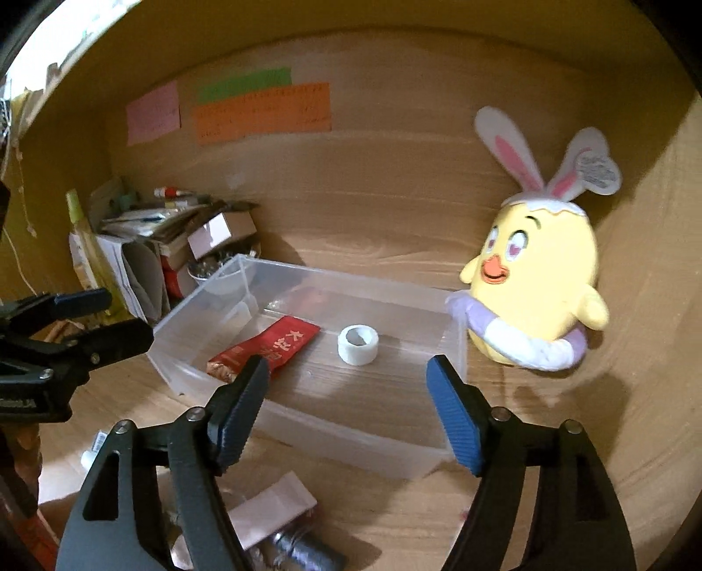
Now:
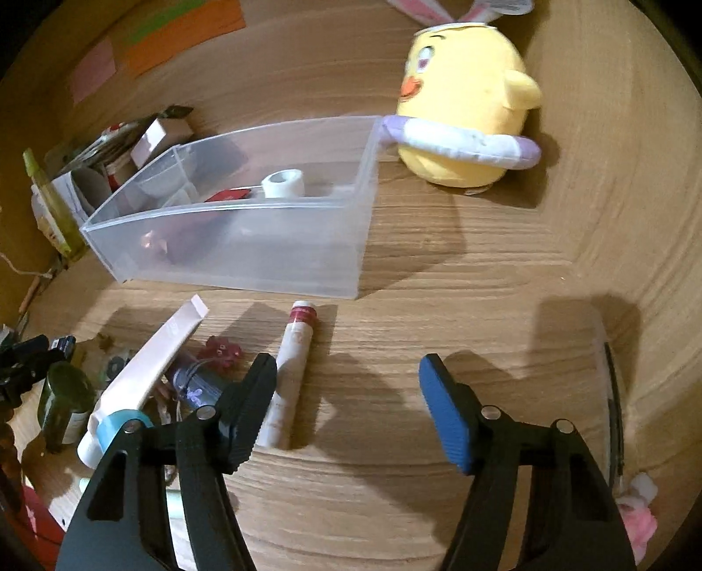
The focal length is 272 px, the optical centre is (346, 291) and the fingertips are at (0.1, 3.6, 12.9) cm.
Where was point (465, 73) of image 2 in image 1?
[551, 278]
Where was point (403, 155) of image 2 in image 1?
[473, 335]
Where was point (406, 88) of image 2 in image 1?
[492, 267]
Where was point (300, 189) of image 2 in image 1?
[375, 352]
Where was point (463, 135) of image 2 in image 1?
[534, 349]
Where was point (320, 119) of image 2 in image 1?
[401, 282]
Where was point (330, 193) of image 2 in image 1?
[399, 354]
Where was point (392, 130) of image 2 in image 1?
[473, 322]
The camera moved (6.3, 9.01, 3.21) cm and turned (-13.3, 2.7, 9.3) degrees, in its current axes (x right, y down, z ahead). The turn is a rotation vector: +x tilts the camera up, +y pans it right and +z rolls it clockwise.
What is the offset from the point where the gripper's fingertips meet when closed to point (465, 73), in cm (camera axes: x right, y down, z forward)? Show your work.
Same point in image 1: (551, 278)
Lens distortion: too large to triangulate
Estimated depth ≈ 14.3 cm
Right of the camera ≈ 9.2 cm
Down from the camera ≈ -16.9 cm
Offset = (right, down, depth) - fingertips = (9.2, -16.9, 14.3) - (0.1, 3.6, 12.9) = (9.1, -20.5, 1.4) cm
Between the fingers? no
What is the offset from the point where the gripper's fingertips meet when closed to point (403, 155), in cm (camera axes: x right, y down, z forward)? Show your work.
Same point in image 1: (473, 335)
Lens distortion: too large to triangulate
Estimated depth ≈ 22.6 cm
Right of the camera ≈ 5.4 cm
Down from the camera ≈ -12.7 cm
Offset = (right, down, depth) - fingertips = (5.4, -12.7, 22.6) - (0.1, 3.6, 12.9) = (5.3, -16.3, 9.7) cm
Between the fingers? no
